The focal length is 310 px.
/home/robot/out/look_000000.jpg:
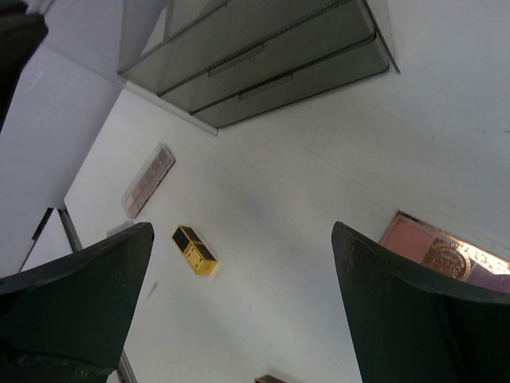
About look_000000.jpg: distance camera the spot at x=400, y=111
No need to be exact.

0.30 m

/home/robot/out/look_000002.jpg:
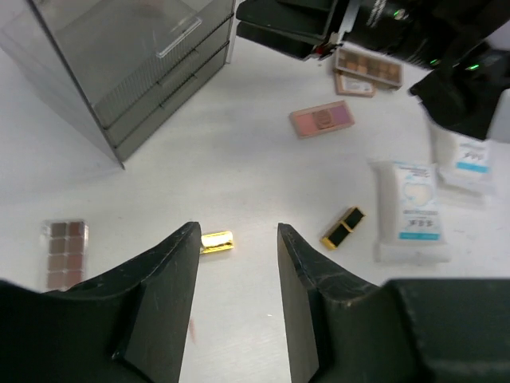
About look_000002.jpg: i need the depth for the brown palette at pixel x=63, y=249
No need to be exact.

0.40 m

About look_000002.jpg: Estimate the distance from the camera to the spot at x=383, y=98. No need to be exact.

0.57 m

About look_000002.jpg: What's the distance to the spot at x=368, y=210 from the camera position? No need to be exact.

0.50 m

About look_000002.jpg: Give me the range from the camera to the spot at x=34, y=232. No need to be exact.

0.40 m

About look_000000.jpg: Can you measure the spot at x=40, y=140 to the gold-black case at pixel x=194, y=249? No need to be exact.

0.50 m

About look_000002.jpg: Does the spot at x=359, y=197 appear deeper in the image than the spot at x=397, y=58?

yes

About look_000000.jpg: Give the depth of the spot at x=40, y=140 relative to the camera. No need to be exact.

0.66 m

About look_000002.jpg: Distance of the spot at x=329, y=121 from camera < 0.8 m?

yes

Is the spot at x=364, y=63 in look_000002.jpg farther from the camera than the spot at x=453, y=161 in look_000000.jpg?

yes

